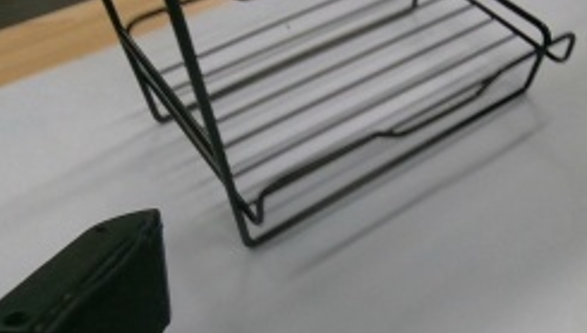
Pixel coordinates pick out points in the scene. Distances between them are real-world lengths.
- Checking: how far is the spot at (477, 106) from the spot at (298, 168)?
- Approximately 117 millimetres.
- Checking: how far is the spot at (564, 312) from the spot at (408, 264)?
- Approximately 72 millimetres.
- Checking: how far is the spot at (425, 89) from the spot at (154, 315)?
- Approximately 265 millimetres.
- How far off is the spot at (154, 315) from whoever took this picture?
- The camera is 88 millimetres from the spot at (154, 315).
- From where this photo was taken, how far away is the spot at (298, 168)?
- The depth is 284 millimetres.
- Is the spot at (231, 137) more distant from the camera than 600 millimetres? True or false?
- false
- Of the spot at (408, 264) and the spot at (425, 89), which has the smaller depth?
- The closer one is the spot at (408, 264).
